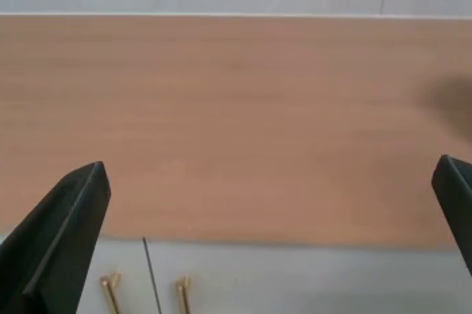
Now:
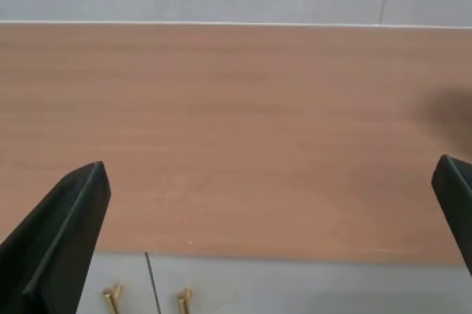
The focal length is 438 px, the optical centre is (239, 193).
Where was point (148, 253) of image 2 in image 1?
[145, 240]
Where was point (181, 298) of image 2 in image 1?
[180, 286]
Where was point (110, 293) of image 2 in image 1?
[107, 280]
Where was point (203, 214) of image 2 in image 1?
[202, 199]
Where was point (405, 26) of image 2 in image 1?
[406, 17]
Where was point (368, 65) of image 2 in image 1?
[369, 55]
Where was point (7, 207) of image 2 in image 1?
[2, 193]
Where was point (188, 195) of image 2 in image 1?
[187, 181]
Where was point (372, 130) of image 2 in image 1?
[374, 118]
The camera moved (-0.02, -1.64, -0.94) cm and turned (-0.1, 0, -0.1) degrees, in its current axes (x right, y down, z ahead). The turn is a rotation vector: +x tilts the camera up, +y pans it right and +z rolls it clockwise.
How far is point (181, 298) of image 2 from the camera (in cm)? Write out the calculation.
Match in image 1: (180, 286)
Lens distortion: small
With the camera's turn undone = (180, 286) rotated by (0.1, 0, 0.1) degrees = (180, 285)
Shift in y = 285 - 298 = -13 px
Pixels from centre = 285 - 193 = 92 px
Depth = (focal length × move down - pixels from centre × move ahead) / shift = (438 × (-1.64) - 92 × (-0.94)) / (-13) = (-718.32 - (-86.48)) / (-13) = -631.84 / (-13) = 48.6 cm
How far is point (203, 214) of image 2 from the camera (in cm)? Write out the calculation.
Match in image 1: (202, 199)
Lens distortion: small
With the camera's turn undone = (202, 199) rotated by (0.1, 0, 0.1) degrees = (202, 198)
Shift in y = 198 - 214 = -16 px
Pixels from centre = 198 - 193 = 5 px
Depth = (focal length × move down - pixels from centre × move ahead) / shift = (438 × (-1.64) - 5 × (-0.94)) / (-16) = (-718.32 - (-4.7)) / (-16) = -713.62 / (-16) = 44.6 cm
